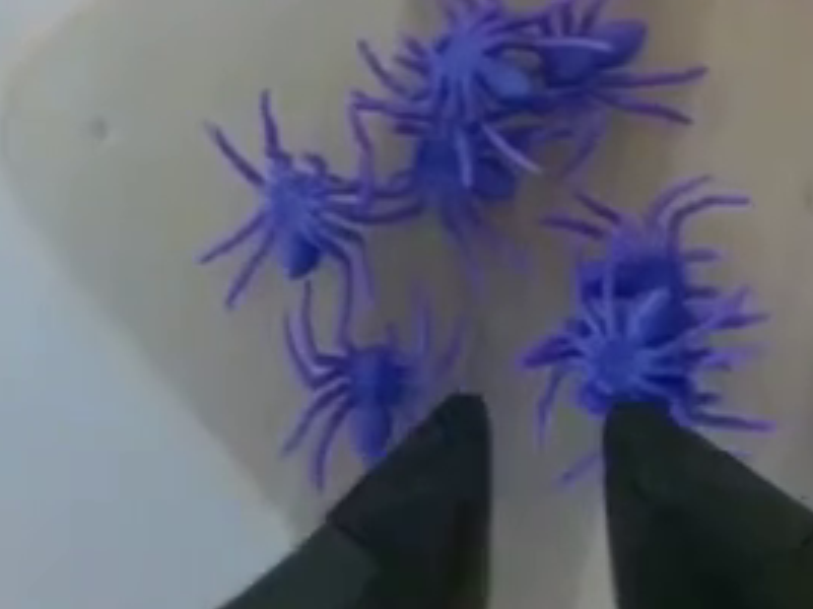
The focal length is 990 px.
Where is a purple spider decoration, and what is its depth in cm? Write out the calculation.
Pixel: (309, 220)
Endpoints: (262, 93), (290, 276)
Size in pixels = √((290 - 262)² + (276 - 93)²) = 185 px
Real size ≈ 2.7 cm
Distance from the camera = focal length · real size / size in pixels = 990 · 2.7 / 185 = 14.4 cm
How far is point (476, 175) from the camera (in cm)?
14.3
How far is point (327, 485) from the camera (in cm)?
14.6
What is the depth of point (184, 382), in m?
0.145
